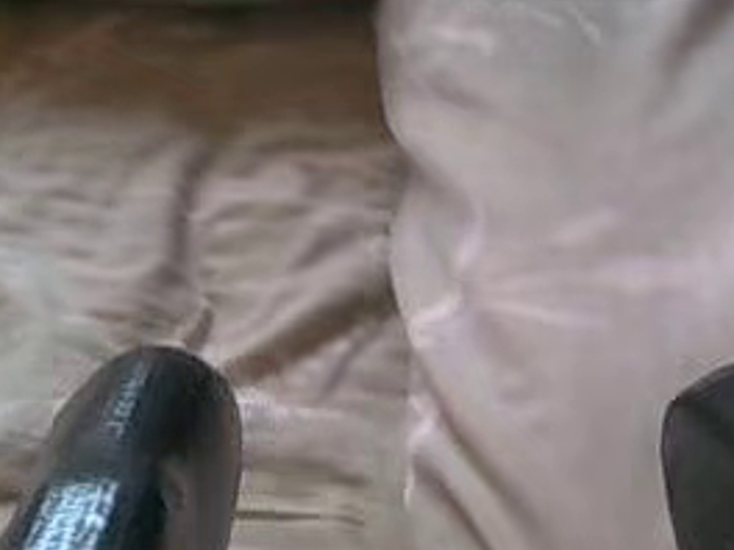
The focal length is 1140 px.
(1) Tell me how much more distant point [143, 209] is than point [493, 401].
Options: 24.5 cm | 13.5 cm
Solution: 24.5 cm
(2) For this image, determine the depth of point [546, 179].
Options: 14.3 cm | 94.5 cm | 50.3 cm | 26.8 cm
Solution: 50.3 cm
(3) Are the camera and point [132, 340] separated by more than 40 cm?
Options: No | Yes
Solution: Yes
(4) What is the distance between the camera and point [688, 515]?
Options: 10.2 cm | 19.3 cm
Solution: 10.2 cm
(5) What distance is point [165, 515] from the camera at?
Options: 7.2 cm | 1.9 cm | 3.7 cm
Solution: 7.2 cm
